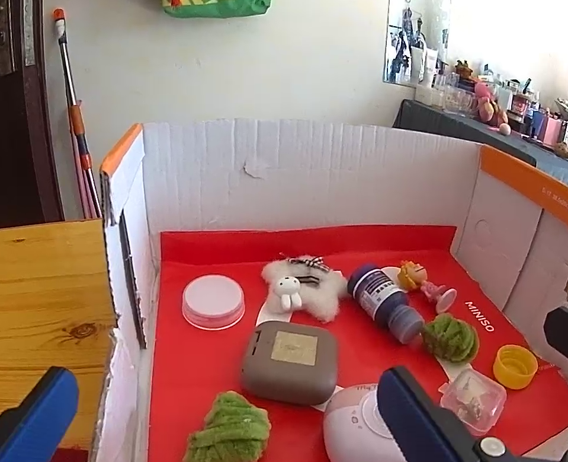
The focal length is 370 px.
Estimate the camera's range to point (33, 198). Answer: It's 75.9 cm away.
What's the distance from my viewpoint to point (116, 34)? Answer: The camera is 95.3 cm from point (116, 34).
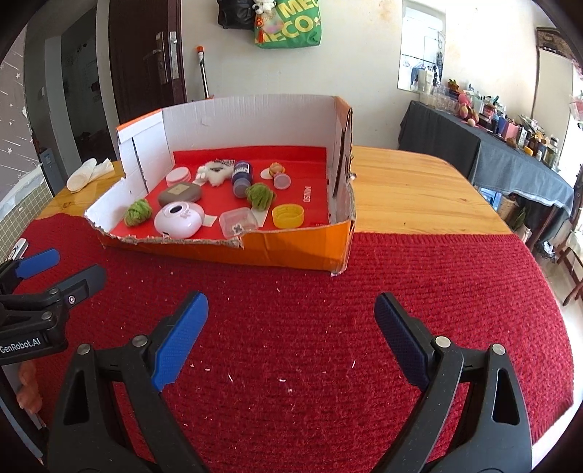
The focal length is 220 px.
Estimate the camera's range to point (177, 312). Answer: It's 8.4 cm away.
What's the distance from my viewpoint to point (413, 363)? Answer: The camera is 6.3 cm from point (413, 363).
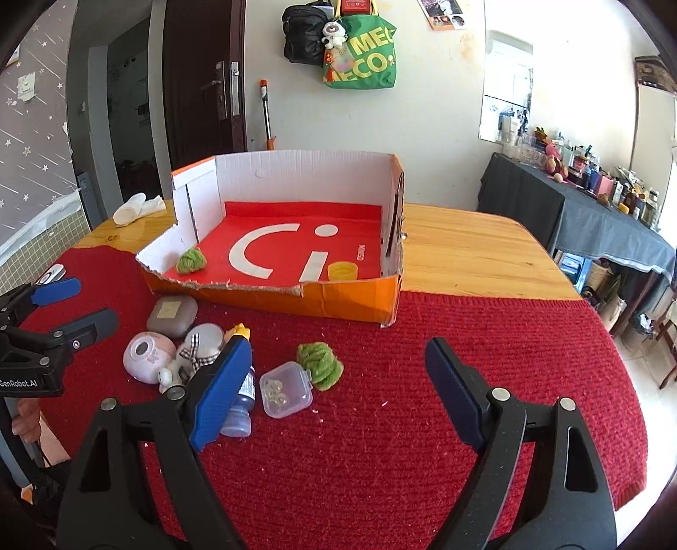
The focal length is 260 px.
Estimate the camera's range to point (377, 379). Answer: It's 18.2 cm away.
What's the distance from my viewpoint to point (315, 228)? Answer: The camera is 37.8 cm from point (315, 228).
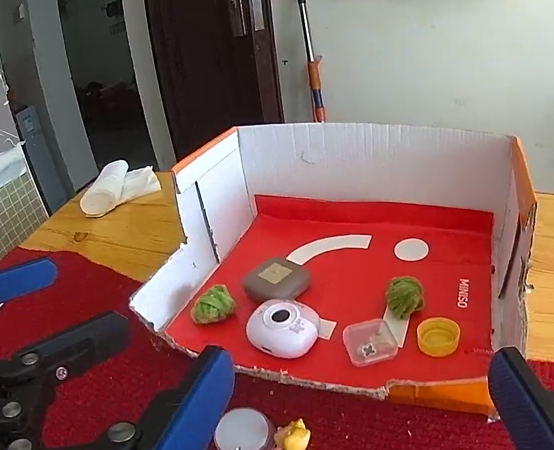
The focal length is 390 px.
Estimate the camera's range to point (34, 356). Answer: It's 11.6 cm away.
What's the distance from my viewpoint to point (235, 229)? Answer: The camera is 42.5 cm from point (235, 229).
